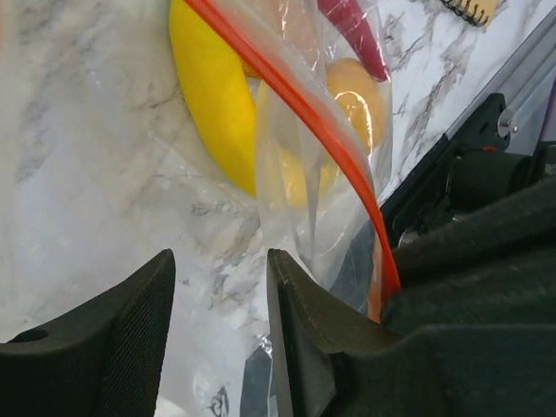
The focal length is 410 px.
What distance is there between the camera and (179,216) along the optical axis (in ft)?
0.796

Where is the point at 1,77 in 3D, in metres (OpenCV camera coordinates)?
(-0.121, -0.058, 0.168)

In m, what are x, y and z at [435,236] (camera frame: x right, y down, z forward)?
(0.034, 0.006, 0.094)

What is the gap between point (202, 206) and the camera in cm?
25.1

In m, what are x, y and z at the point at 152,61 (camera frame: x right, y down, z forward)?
(-0.066, -0.077, 0.209)

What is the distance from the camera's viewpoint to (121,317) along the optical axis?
0.082m

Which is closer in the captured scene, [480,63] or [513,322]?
[513,322]

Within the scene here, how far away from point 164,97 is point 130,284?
0.465ft

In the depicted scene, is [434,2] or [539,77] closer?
[434,2]

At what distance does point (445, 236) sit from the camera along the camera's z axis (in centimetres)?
9.2

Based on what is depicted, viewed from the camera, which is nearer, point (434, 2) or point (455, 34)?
point (434, 2)

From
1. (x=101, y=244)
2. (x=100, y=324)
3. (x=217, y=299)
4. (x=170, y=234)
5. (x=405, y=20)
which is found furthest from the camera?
(x=405, y=20)

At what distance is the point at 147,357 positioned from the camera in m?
0.098

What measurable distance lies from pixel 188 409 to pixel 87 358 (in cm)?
25.8

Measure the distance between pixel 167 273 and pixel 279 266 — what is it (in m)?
0.035

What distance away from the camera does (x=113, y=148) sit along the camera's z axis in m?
0.207

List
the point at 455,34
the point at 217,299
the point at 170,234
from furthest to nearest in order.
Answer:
the point at 455,34, the point at 217,299, the point at 170,234

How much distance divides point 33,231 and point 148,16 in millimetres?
123

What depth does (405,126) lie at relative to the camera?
1.191ft

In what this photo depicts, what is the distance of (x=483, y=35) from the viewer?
0.404 metres

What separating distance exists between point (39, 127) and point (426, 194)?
329 millimetres

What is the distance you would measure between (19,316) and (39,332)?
0.154 meters

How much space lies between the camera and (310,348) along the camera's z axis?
67 millimetres
